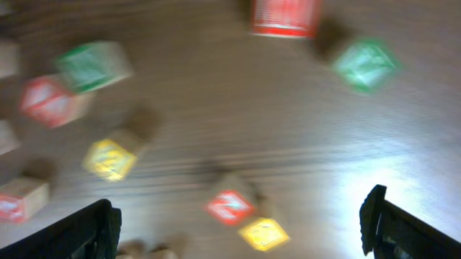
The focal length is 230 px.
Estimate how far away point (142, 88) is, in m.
0.207
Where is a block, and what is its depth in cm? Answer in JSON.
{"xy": [24, 193], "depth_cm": 22.3}
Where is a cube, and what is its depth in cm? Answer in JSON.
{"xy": [114, 152], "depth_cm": 19.5}
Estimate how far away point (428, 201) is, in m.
0.225
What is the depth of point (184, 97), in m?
0.207
